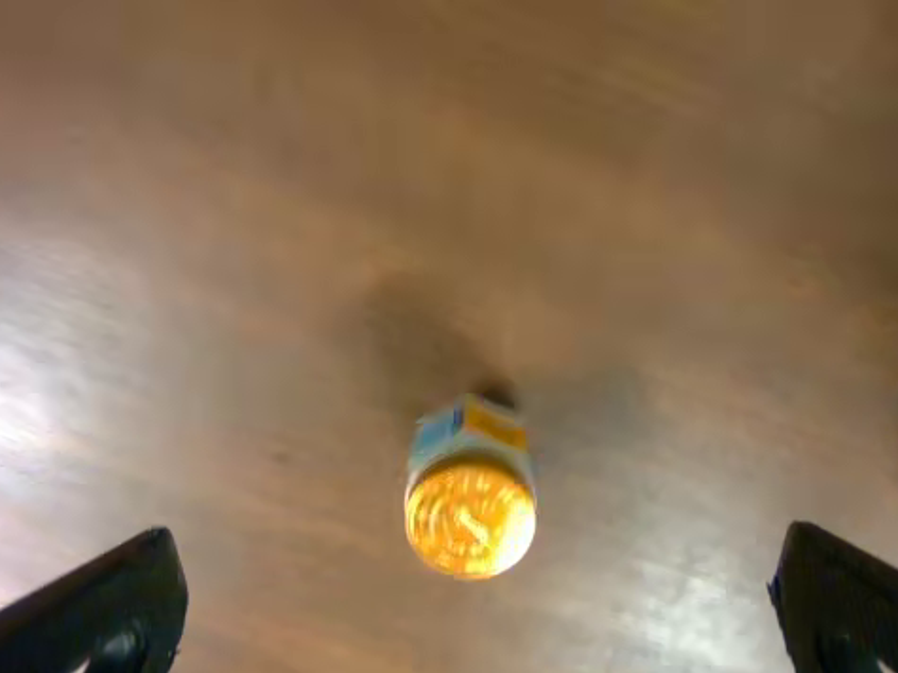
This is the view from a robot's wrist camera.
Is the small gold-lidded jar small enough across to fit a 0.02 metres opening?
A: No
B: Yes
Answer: A
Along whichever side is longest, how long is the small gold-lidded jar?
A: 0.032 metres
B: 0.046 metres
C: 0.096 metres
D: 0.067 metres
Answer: D
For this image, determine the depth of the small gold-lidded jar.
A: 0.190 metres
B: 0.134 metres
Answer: A
